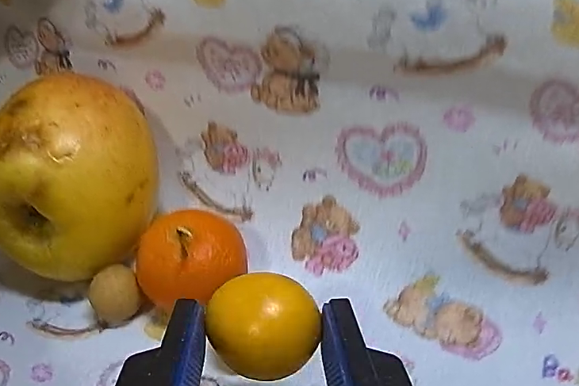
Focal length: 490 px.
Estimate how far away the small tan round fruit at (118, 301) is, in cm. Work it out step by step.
Real size ≈ 2.3 cm
Edge pixels: (102, 269), (128, 320)
Size in pixels = √((128 − 102)² + (320 − 269)²) = 57 px
Depth = focal length × real size / size in pixels = 490 × 2.3 / 57 = 19.8 cm
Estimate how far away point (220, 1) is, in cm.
17.7
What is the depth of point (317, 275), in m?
0.206
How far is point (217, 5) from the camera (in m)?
0.178
